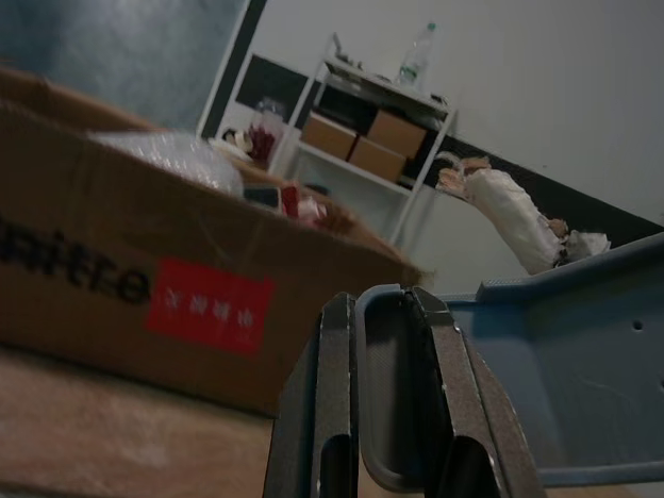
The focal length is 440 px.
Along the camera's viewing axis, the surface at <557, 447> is 4.0 inches out.
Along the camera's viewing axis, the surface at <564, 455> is 3.9 inches out.
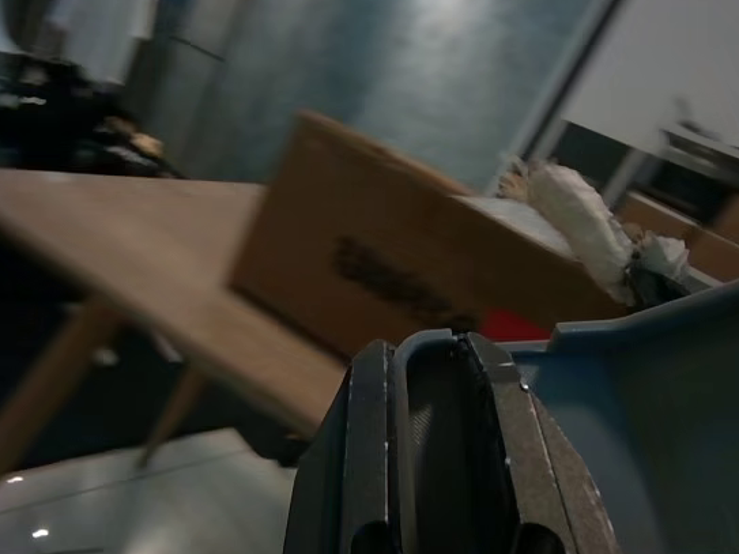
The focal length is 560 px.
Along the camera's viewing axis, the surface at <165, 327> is 19.2 inches out.
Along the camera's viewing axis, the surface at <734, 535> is 4.0 inches out.
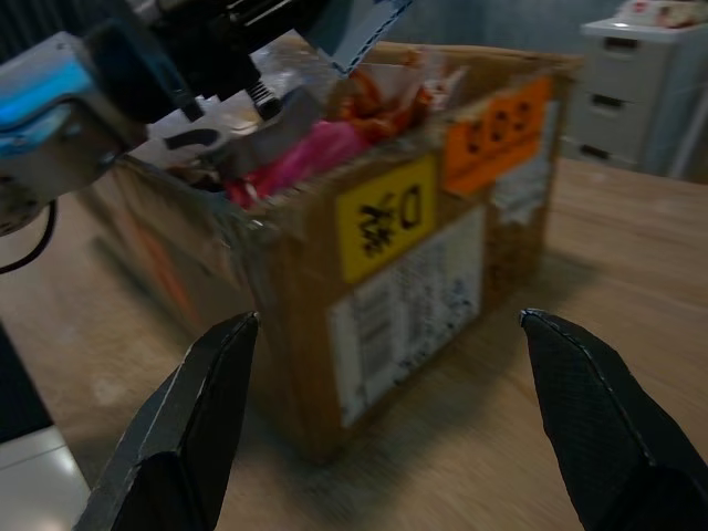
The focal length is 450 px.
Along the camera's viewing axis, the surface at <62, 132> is 7.8 inches out.
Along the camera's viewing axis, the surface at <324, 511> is 8.1 inches out.
